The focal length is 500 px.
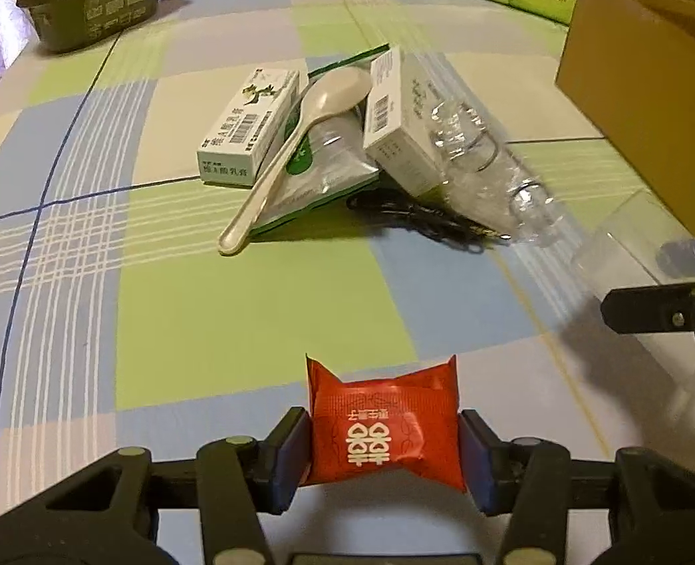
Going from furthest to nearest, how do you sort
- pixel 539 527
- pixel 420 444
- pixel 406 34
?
pixel 406 34, pixel 420 444, pixel 539 527

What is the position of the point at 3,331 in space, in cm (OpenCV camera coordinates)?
(-20.0, 2.6, 23.6)

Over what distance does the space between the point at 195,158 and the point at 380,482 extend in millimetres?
258

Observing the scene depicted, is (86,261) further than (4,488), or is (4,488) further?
(86,261)

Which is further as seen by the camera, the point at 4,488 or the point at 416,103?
the point at 416,103

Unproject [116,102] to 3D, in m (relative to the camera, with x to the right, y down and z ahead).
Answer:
(-0.212, -0.163, 0.397)

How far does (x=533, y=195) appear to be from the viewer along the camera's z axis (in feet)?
0.93

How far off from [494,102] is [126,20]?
0.45m

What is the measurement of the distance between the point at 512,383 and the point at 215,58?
415mm

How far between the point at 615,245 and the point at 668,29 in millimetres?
236

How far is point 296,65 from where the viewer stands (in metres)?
0.44

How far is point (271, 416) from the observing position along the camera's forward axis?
21.3 centimetres

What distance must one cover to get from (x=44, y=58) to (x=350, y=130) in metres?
0.46

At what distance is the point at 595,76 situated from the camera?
0.38 m

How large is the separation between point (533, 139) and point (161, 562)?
398 millimetres

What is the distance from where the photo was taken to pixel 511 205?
0.28 m

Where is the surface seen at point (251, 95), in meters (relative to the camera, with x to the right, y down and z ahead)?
(-0.073, -0.140, 0.350)

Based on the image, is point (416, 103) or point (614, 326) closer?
point (614, 326)

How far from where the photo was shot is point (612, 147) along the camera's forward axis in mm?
381

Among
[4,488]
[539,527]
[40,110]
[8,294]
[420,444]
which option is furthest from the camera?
[40,110]

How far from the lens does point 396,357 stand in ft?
0.78

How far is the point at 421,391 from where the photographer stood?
5.89 inches

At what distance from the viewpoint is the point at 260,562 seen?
0.198 feet
